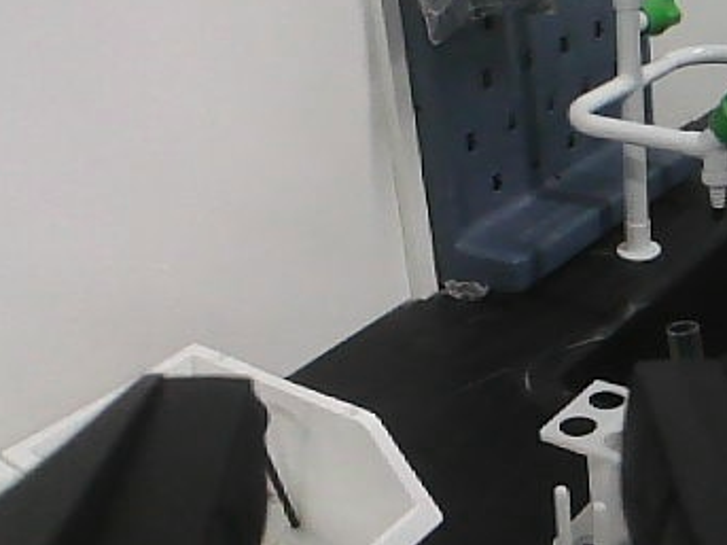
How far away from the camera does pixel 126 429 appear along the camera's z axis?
11.3 cm

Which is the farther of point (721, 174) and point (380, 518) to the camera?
point (721, 174)

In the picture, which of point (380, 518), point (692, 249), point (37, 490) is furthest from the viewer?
point (692, 249)

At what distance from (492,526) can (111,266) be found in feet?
1.11

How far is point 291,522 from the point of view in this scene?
76.1cm

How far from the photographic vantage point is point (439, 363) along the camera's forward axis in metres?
0.93

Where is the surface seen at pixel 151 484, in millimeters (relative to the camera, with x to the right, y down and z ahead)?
(-20, 21, 107)

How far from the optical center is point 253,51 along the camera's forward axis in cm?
85.3

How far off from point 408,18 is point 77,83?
0.32 meters

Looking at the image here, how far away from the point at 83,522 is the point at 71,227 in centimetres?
70.2

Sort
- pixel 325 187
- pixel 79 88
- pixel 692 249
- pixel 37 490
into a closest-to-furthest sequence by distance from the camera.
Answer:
pixel 37 490, pixel 79 88, pixel 325 187, pixel 692 249

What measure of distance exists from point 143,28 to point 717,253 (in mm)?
619

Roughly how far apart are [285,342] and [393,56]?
279 millimetres

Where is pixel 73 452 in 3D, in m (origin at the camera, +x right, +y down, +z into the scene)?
(-0.028, 0.017, 0.107)

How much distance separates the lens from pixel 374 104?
96.4 cm

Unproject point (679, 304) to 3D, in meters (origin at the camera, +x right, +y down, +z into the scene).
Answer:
(0.313, 0.032, 1.013)

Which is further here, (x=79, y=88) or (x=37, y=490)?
(x=79, y=88)

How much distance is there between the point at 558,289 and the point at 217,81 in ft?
1.32

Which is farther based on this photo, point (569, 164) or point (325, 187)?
point (569, 164)

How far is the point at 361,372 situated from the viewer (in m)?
0.94

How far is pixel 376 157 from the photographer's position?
0.98m

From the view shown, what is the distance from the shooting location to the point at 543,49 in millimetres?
1082

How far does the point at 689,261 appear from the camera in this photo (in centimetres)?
103.4
